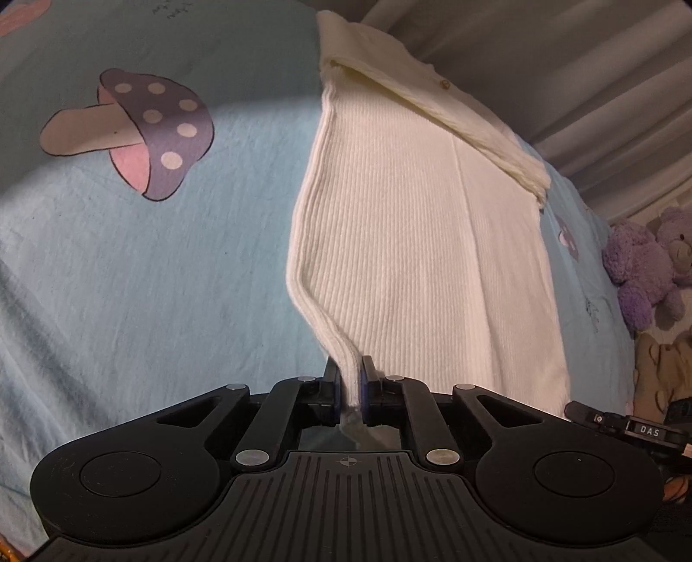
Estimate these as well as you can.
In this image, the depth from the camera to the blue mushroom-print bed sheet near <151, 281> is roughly 15.0 centimetres.
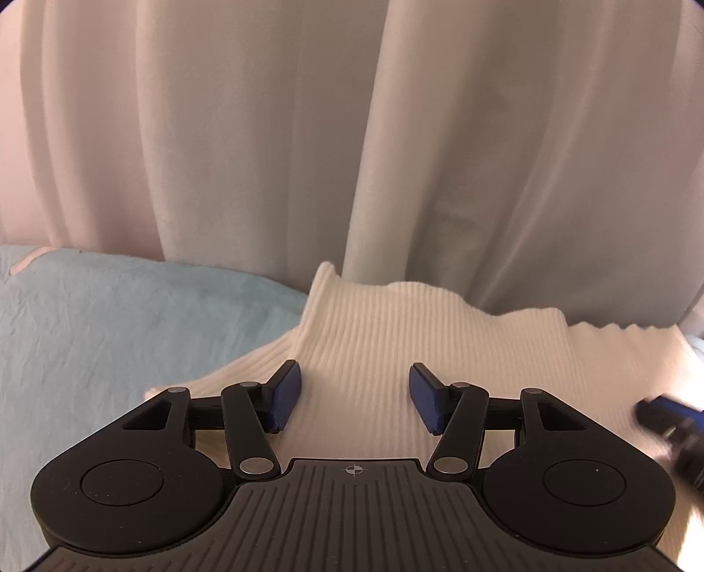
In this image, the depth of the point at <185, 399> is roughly 8.4 centimetres.
